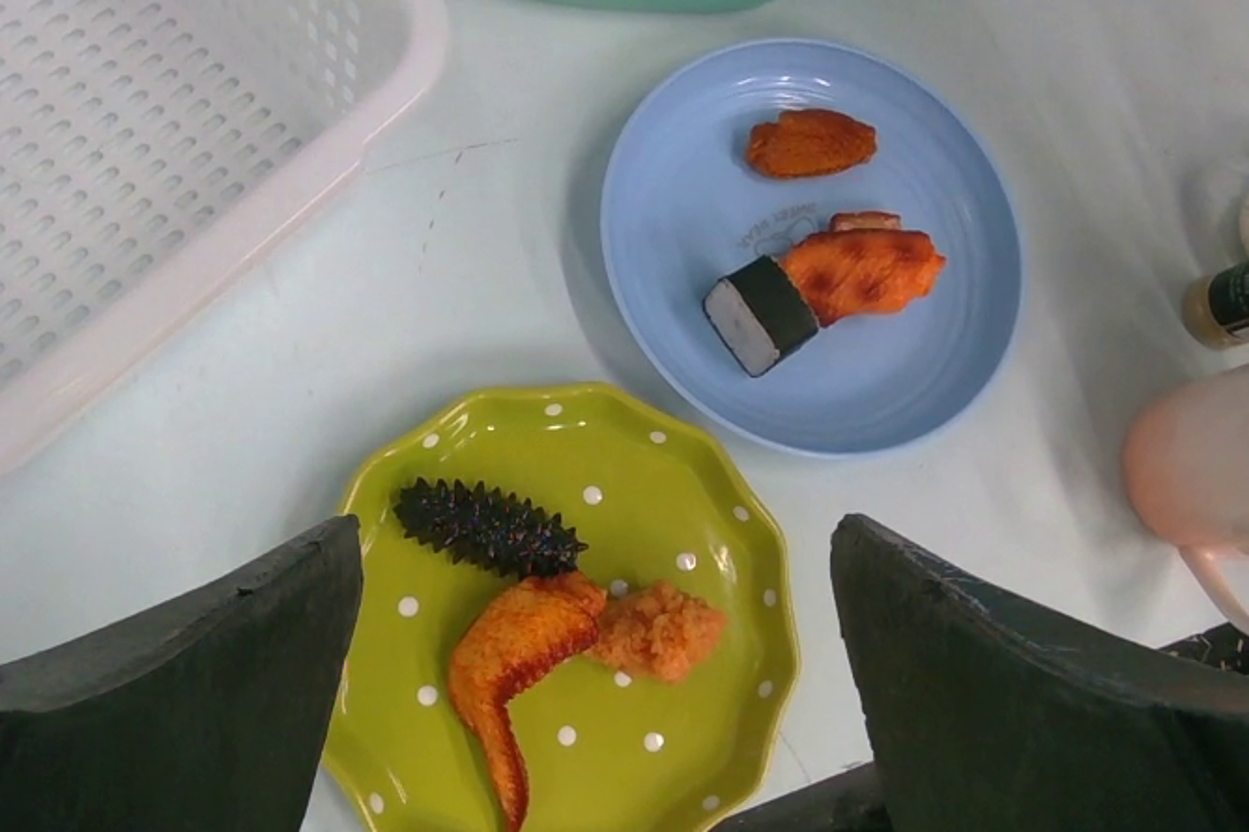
- Tell me: right or left, which way does the blue plate at pixel (887,374) have to move to be centred across the width of the photo?
= left
- Horizontally, relative to the green plate at pixel (567,444), is the blue plate at pixel (887,374) left or right in the picture?
= right
- is the blue plate at pixel (887,374) narrow enough for a gripper opening of 30 centimetres?
= Yes.
